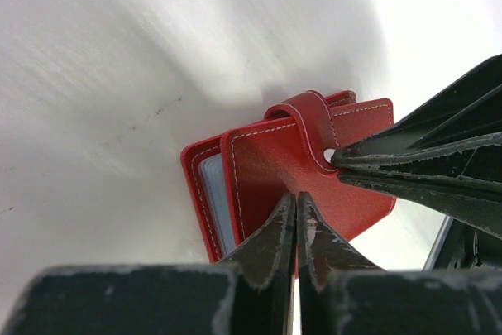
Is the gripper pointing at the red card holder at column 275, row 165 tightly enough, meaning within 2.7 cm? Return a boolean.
true

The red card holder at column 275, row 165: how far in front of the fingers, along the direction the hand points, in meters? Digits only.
0.006

